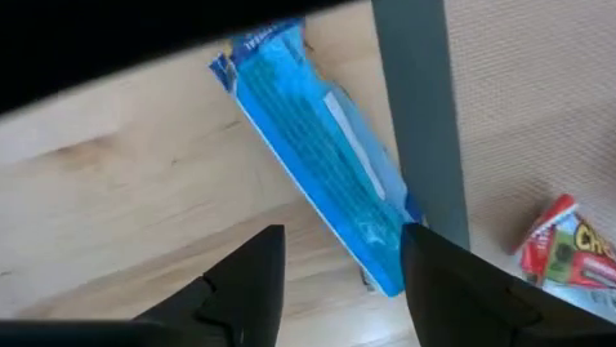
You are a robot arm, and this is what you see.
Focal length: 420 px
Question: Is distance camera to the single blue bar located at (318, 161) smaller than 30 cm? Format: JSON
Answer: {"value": true}

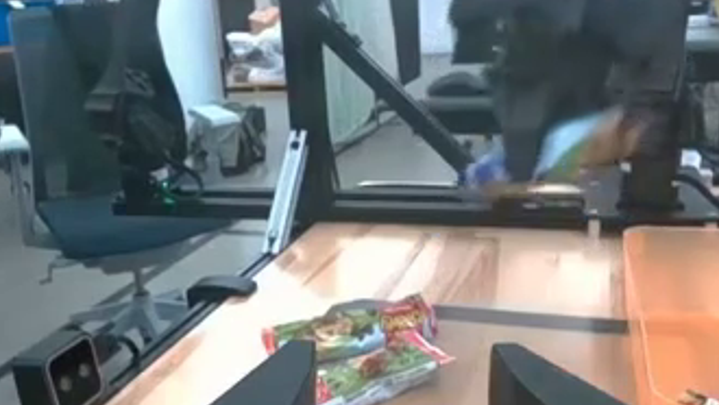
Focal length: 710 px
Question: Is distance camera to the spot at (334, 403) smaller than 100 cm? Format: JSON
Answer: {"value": true}

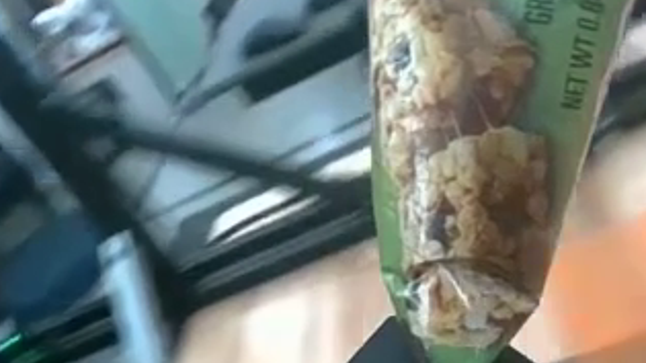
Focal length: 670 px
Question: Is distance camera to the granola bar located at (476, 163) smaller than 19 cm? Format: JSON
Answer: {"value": true}

